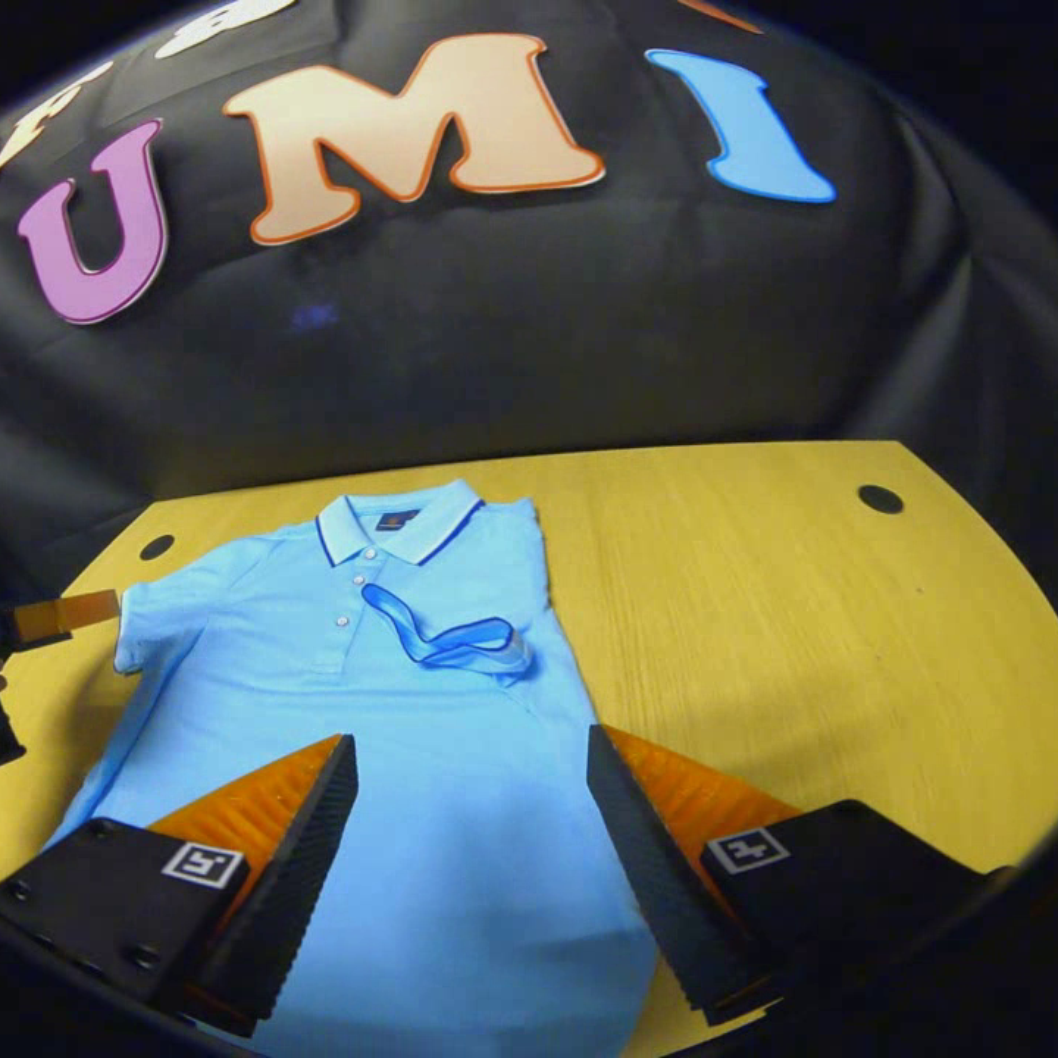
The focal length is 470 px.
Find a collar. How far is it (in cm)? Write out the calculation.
Position in the image: (448, 501)
Opposite edges: (321, 538), (468, 517)
Size in the image = √((468 - 321)² + (538 - 517)²) = 148 px
True size ≈ 14.9 cm
Depth = focal length × true size / size in the image = 470 × 14.9 / 148 = 47.3 cm
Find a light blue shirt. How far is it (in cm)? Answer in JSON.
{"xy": [357, 626], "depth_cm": 34.6}
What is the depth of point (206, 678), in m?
0.317
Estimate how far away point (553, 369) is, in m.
0.452
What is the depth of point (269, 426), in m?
0.516
